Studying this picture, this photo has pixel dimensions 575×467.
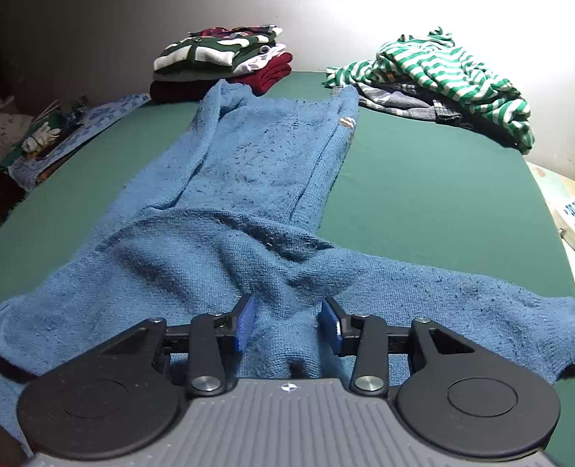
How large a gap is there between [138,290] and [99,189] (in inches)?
8.99

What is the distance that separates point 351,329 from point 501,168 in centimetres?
32.4

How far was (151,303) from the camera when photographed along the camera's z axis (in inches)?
6.10

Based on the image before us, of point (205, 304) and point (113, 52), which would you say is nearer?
point (205, 304)

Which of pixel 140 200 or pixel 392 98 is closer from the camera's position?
pixel 140 200

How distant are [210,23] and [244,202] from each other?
2.082 ft

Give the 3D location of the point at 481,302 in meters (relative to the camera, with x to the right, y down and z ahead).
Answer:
(0.129, 0.046, 0.148)

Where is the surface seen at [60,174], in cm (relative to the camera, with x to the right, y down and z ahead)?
(-41.6, -10.8, 37.3)

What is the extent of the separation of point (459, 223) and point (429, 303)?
100 mm

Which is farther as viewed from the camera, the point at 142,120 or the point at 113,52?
the point at 113,52

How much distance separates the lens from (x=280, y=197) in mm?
212

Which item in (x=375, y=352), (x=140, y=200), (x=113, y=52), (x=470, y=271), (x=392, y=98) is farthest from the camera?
(x=113, y=52)

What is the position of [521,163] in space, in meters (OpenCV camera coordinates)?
(0.325, -0.097, 0.273)

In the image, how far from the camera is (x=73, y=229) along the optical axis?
25.4cm

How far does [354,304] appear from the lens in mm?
161

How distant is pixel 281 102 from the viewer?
387 millimetres

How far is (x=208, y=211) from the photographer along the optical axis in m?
0.188

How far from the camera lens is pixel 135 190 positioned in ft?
0.784

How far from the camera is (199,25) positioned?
0.554m

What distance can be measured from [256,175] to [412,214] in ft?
0.469

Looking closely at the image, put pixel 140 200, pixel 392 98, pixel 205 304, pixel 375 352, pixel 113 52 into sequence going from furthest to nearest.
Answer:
pixel 113 52
pixel 392 98
pixel 140 200
pixel 205 304
pixel 375 352

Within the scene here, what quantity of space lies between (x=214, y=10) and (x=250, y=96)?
37.7 centimetres

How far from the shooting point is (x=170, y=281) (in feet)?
0.529
